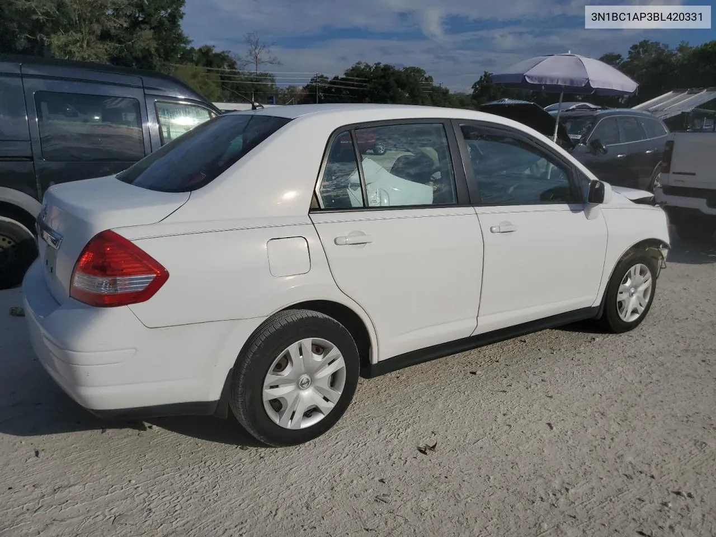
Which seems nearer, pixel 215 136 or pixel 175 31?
pixel 215 136

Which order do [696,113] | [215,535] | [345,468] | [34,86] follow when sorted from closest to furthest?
[215,535], [345,468], [34,86], [696,113]

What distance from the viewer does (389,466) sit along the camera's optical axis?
118 inches

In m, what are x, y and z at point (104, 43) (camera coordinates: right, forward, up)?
(-12.28, 29.97, 10.87)

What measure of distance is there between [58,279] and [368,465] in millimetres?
1703

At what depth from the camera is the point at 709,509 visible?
2699 mm

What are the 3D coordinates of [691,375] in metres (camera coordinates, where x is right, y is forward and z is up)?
(2.21, 4.11, -0.71)

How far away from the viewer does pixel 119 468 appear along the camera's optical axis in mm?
2934

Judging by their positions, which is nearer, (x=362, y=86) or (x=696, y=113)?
(x=696, y=113)

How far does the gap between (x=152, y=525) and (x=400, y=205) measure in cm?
198

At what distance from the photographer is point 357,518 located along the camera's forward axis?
8.57ft

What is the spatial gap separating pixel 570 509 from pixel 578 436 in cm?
67

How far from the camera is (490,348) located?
4.57m

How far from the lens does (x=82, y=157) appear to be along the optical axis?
576 cm

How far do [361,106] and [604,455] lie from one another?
2265mm

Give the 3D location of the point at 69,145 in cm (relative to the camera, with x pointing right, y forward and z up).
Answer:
(-265, 569, 113)

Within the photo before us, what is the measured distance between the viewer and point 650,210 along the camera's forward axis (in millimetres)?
4742

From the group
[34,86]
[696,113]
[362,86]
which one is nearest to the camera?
[34,86]

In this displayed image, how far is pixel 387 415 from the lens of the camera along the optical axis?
3.52 m

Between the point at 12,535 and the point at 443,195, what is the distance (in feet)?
8.69

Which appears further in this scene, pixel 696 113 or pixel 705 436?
pixel 696 113

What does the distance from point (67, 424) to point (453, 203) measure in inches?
96.4

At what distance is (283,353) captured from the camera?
2.95 metres
